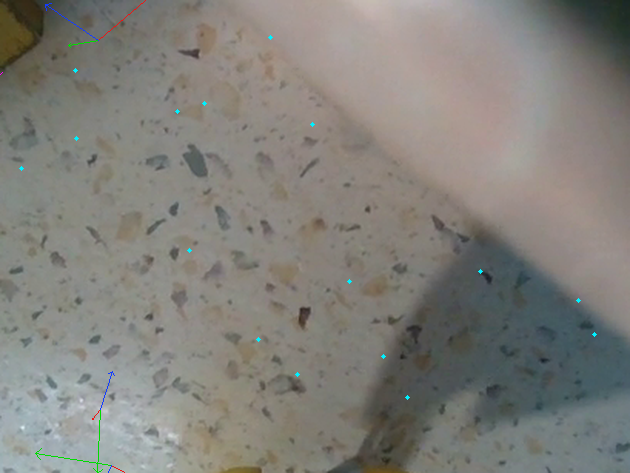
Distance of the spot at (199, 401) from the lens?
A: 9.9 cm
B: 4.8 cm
A
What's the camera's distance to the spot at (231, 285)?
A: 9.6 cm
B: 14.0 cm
A
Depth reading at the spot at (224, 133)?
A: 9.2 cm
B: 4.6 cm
A
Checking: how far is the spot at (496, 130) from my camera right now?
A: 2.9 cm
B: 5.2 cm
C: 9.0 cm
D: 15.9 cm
C
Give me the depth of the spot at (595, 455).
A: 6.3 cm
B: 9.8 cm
B
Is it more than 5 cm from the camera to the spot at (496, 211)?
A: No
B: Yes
B
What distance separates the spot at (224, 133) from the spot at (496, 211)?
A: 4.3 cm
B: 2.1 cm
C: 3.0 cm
A
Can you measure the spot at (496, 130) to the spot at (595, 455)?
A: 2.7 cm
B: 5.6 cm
B
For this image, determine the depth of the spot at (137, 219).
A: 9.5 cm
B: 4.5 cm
A
